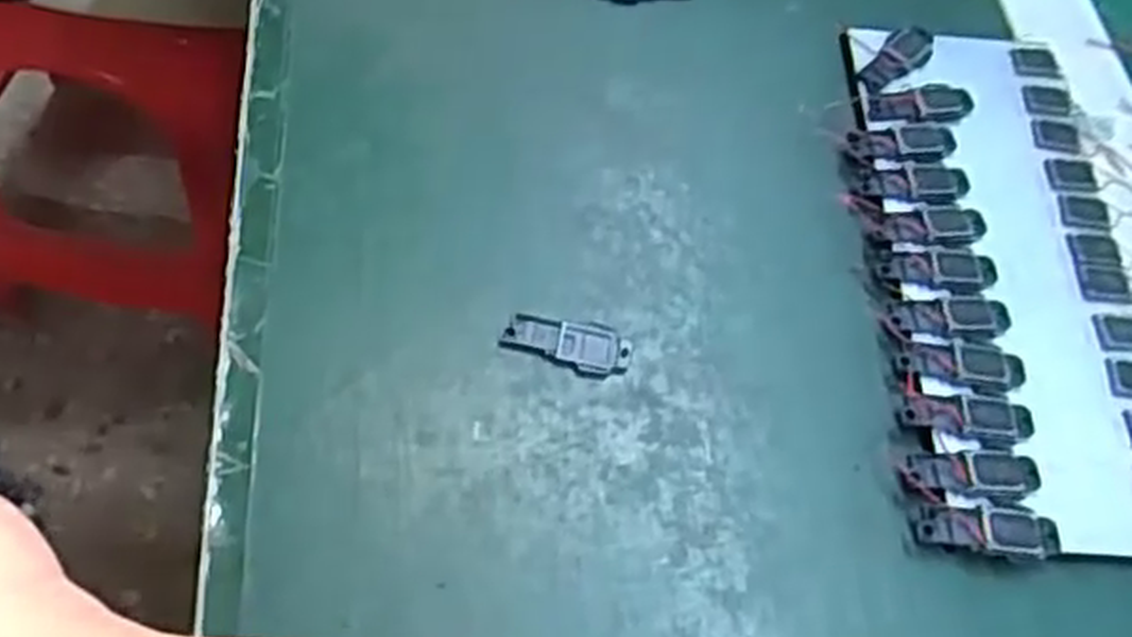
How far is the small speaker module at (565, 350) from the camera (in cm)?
34.5
